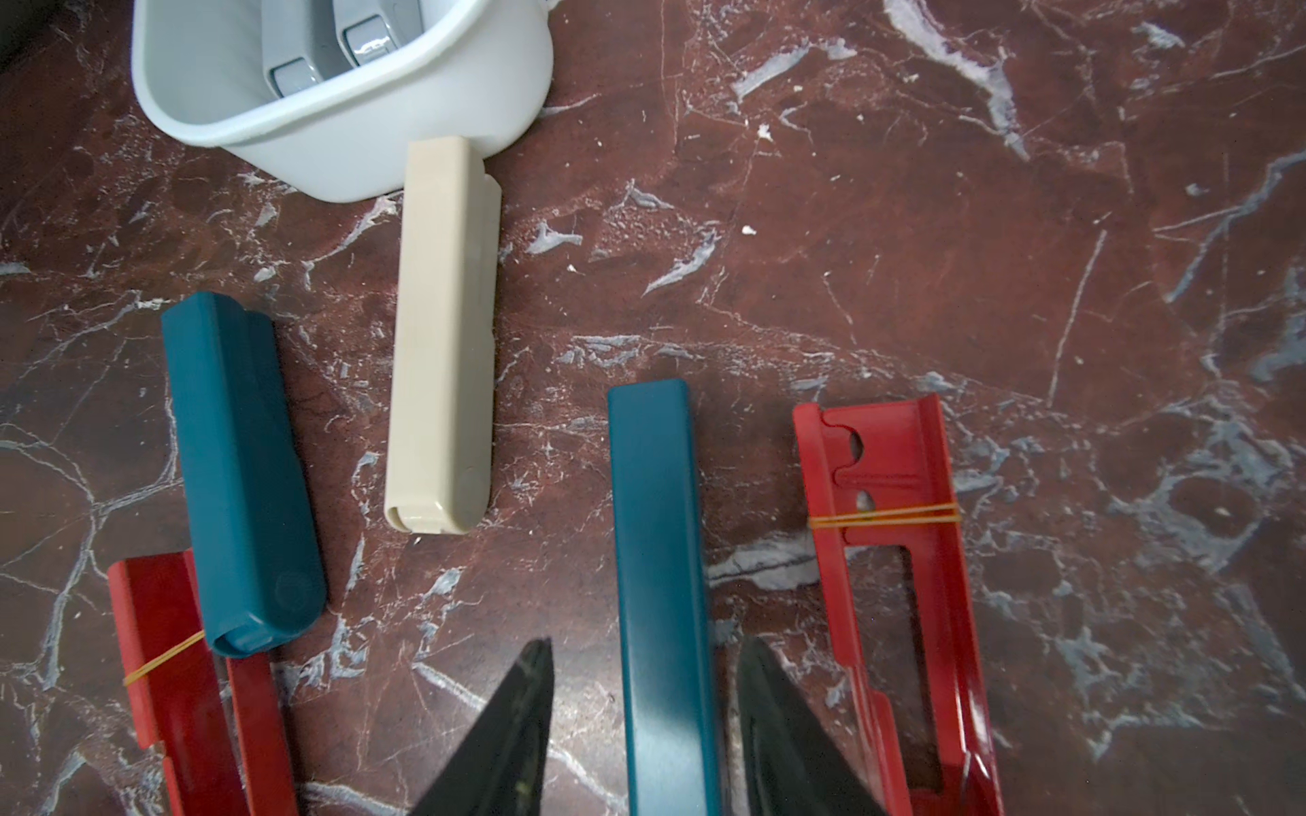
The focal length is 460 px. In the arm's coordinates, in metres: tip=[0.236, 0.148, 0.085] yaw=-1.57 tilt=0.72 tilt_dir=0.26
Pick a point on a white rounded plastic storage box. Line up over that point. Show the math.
White rounded plastic storage box: at (464, 83)
Where the gripper would land: (676, 619)
Error right in the image ≈ -0.073 m
Error up in the image ≈ 0.172 m
Image right, in the arm's axes = (cos(yaw), sin(yaw)) = (cos(-1.57), sin(-1.57)) = (0.001, -1.000)
Image up, in the arm's axes = (-sin(yaw), cos(yaw)) = (1.000, 0.001)
Move = error right * image right + error up * image up = -0.073 * (0.001, -1.000) + 0.172 * (1.000, 0.001) = (0.172, 0.073) m
Goal = tip + move = (0.236, 0.148) + (0.172, 0.073) = (0.408, 0.221) m
Length of the move = sqrt(0.172^2 + 0.073^2) = 0.187 m
Already lined up (within 0.02 m)? 0.187 >= 0.02, so no
